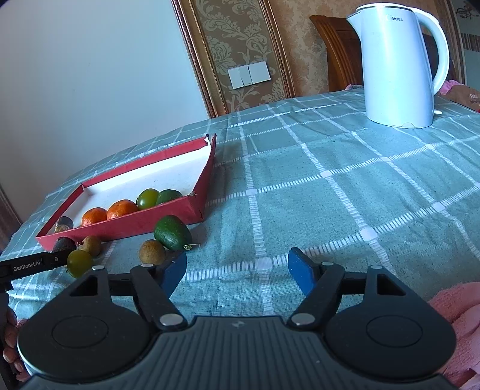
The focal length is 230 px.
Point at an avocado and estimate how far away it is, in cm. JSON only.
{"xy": [172, 232], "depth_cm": 19.7}
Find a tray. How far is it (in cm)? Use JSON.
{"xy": [129, 228], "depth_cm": 24.0}
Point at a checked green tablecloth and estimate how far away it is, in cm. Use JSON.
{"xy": [330, 186], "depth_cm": 22.9}
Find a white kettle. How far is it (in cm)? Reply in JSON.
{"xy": [399, 66], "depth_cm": 25.2}
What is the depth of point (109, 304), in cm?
5.6
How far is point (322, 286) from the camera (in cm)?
7.3
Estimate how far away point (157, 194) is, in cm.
26.8
